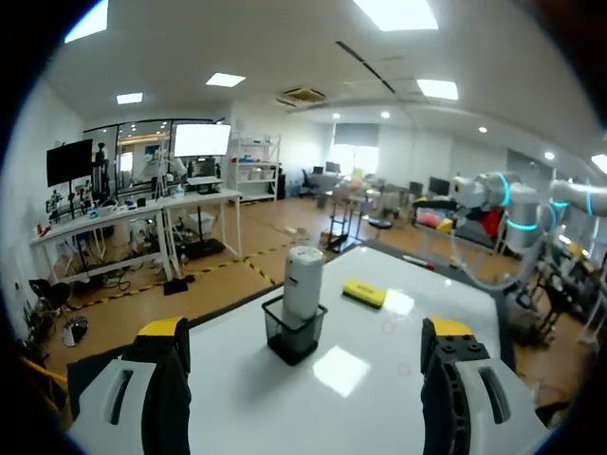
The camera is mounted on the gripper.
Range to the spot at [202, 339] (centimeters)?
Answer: 30.4
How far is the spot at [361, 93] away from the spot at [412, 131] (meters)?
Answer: 1.918
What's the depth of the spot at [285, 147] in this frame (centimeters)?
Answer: 519.6
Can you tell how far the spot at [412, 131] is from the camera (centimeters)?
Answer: 415.4
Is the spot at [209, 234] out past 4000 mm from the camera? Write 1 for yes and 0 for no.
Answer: 0
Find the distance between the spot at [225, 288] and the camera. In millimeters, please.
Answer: 1647
